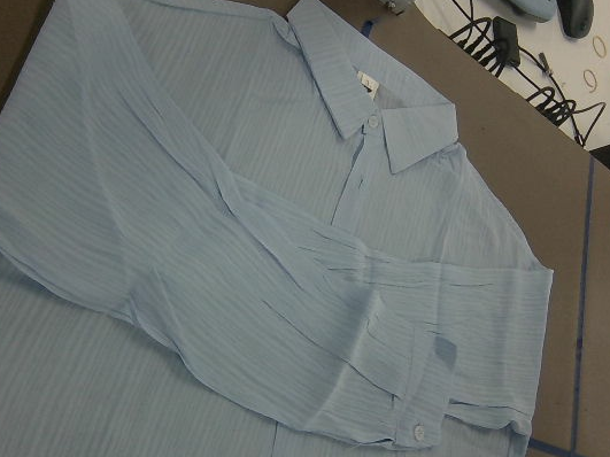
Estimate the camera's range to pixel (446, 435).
About 497 millimetres from the camera.
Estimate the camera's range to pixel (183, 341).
About 370 millimetres from the camera.
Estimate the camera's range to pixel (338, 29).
About 520 millimetres from the camera.
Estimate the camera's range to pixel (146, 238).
About 372 millimetres from the camera.
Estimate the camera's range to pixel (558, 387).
About 610 millimetres from the camera.
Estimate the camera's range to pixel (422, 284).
About 516 millimetres from the camera.
